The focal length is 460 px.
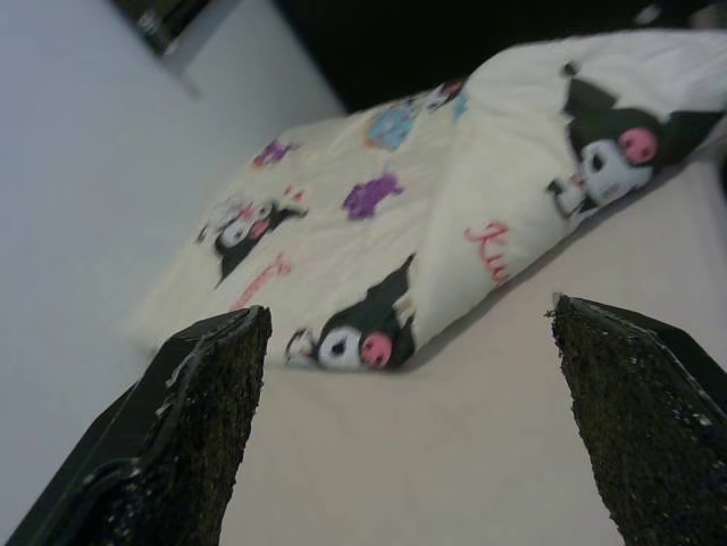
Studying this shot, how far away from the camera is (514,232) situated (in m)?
0.53

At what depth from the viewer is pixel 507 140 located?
572 mm

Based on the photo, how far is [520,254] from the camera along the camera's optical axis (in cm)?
53.2

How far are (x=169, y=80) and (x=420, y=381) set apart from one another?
82.2 cm

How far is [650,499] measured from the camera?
0.236 feet

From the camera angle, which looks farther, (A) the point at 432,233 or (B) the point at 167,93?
(B) the point at 167,93

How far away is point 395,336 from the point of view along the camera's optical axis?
1.823ft

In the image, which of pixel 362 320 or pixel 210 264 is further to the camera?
pixel 210 264

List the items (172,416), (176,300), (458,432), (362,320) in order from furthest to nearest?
(176,300), (362,320), (458,432), (172,416)

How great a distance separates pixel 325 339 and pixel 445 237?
21.2 cm

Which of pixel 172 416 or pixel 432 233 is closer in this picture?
pixel 172 416

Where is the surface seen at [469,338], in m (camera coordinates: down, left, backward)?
(0.073, -0.122, -0.548)

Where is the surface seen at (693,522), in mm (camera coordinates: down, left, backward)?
(33, -45, -63)

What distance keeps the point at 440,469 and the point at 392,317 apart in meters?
0.18

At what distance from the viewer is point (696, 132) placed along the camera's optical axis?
0.52 m

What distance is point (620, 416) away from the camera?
80 millimetres

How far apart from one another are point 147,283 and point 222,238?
0.16 meters

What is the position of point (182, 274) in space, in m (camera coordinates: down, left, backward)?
(-0.004, 0.356, -0.894)

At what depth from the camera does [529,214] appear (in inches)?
20.57

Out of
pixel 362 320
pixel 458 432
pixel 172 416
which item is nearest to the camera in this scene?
pixel 172 416

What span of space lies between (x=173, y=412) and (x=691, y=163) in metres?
0.66

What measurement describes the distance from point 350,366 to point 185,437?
53.9 cm

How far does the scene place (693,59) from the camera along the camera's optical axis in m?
0.52
